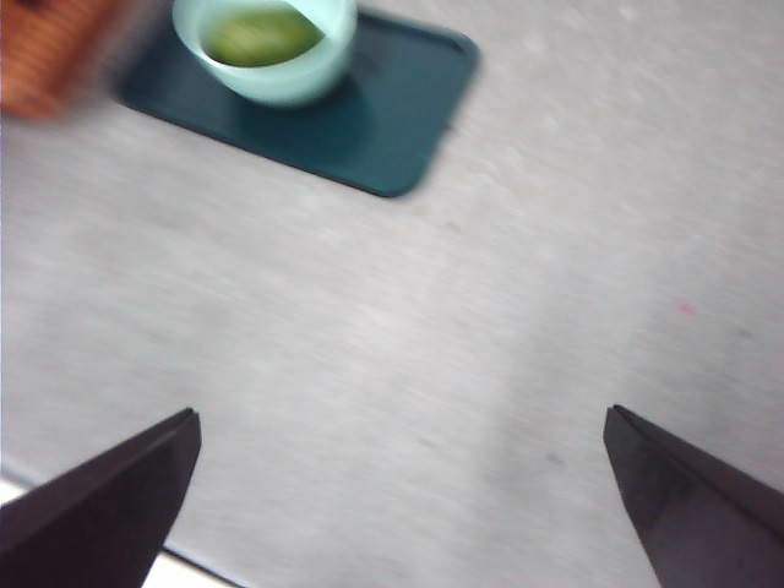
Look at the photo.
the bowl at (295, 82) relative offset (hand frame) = Left: 0.076 m, up: 0.069 m and forward: 0.321 m
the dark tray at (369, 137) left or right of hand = Left
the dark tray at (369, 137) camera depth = 0.421 m
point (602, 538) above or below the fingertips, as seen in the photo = Below
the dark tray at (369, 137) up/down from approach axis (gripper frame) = Up: 0.030 m
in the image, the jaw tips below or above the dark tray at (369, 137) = Below
